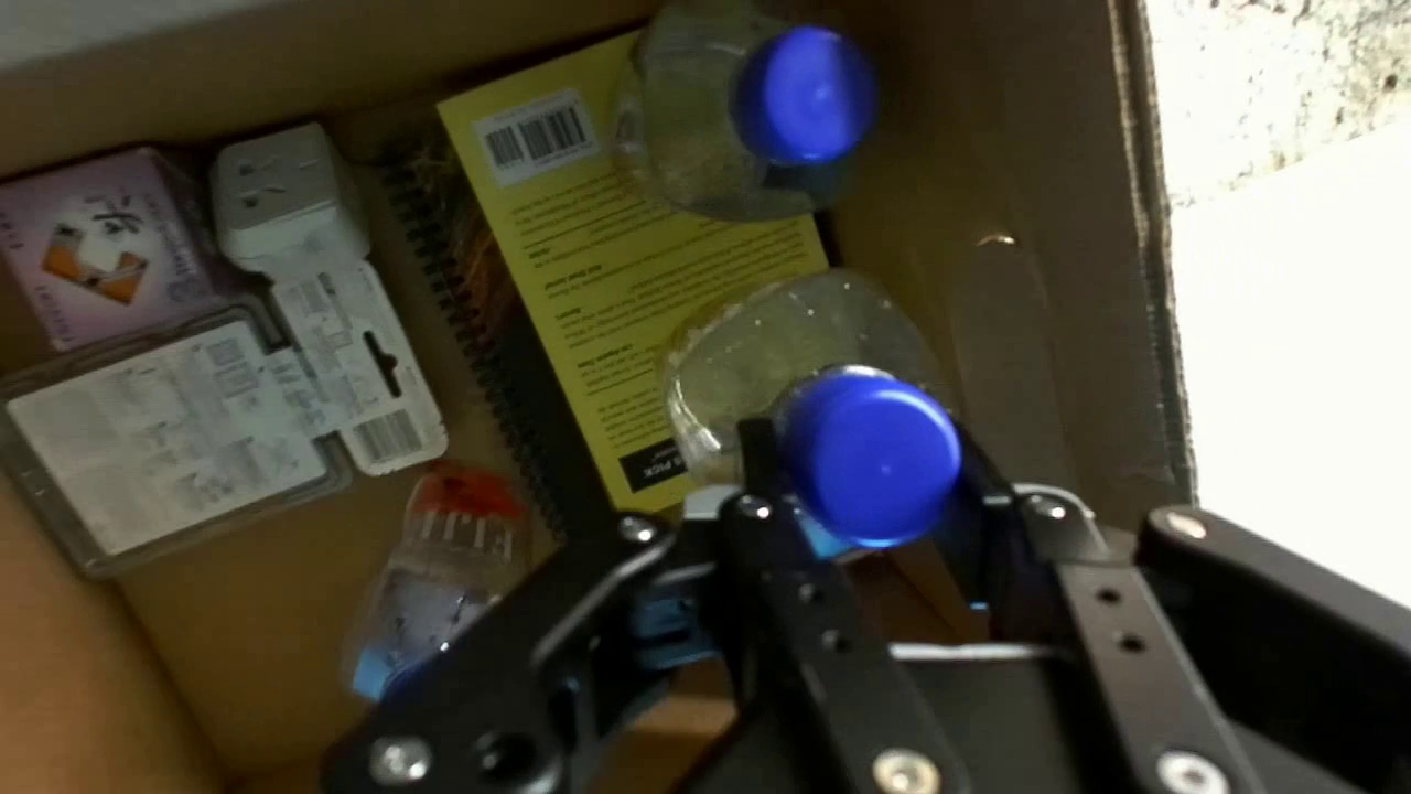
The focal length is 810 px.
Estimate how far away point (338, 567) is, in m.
0.410
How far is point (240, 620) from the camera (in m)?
0.409
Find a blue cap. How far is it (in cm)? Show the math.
Location: (871, 459)
Edges: (811, 382), (934, 523)
Size in pixels = sqrt((934 - 811)^2 + (523 - 382)^2) = 187 px
Actual size ≈ 3.5 cm
Distance = focal length * actual size / size in pixels = 810 * 3.5 / 187 = 15.2 cm
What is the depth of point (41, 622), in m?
0.347
